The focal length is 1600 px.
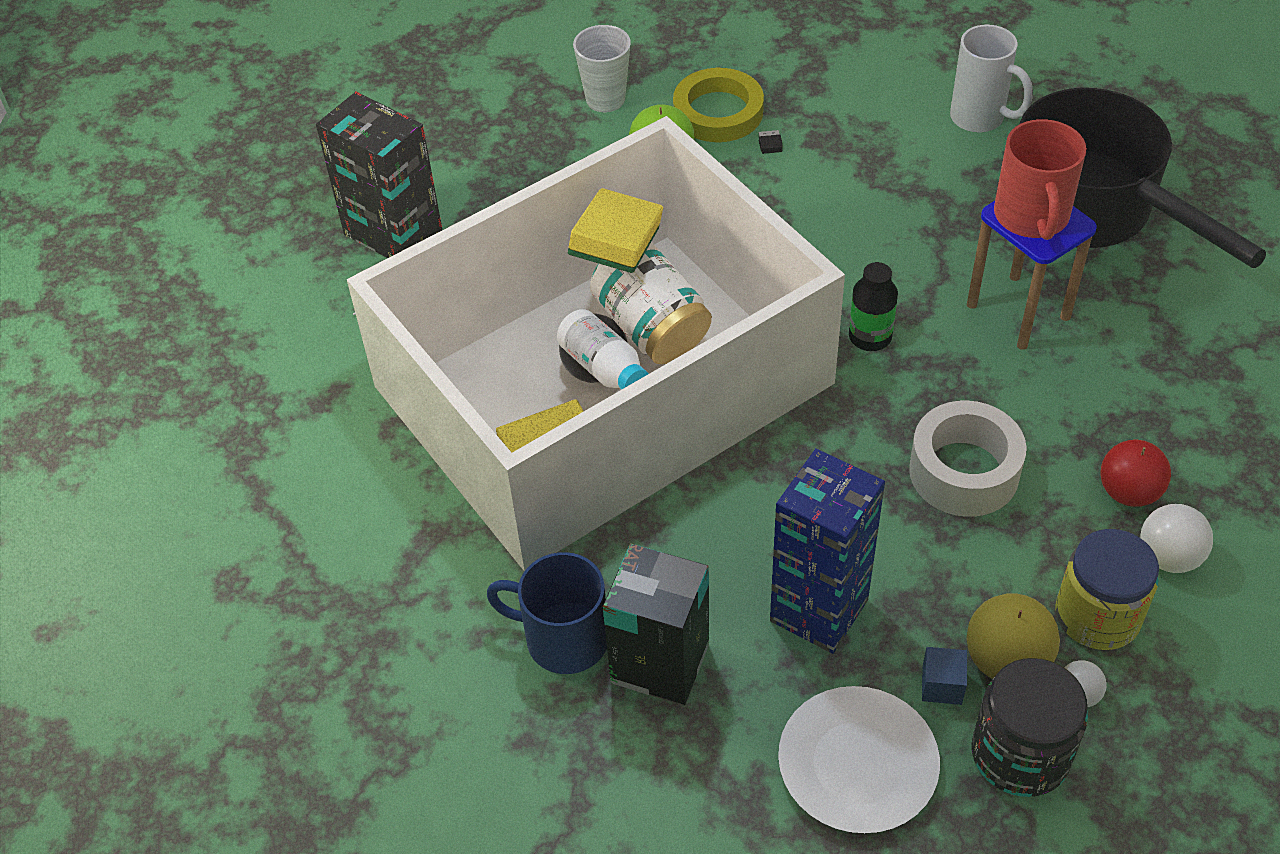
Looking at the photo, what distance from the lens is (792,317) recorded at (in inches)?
62.18

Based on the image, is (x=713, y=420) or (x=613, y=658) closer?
(x=613, y=658)

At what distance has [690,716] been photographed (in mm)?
1481

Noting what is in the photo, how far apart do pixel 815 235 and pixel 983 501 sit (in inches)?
16.73

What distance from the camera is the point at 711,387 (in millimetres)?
1573

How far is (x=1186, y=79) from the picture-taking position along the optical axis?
2003 millimetres

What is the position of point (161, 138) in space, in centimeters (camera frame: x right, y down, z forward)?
(-60.1, -36.3, 200.5)

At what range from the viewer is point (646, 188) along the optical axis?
1779mm

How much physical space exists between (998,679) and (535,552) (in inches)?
18.39

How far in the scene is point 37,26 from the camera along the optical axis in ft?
7.069

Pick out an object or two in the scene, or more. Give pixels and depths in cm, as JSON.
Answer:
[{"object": "bottle", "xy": [599, 350], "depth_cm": 159.1}]

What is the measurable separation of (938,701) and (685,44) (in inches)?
38.94

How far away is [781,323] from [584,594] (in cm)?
32.9

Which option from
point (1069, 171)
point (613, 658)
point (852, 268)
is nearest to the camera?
point (613, 658)

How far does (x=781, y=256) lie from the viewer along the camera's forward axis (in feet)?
5.411

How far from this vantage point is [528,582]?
4.897 ft

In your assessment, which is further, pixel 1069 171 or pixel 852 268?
pixel 852 268

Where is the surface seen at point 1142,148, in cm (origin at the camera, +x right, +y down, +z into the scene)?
(58.8, -32.6, 186.7)
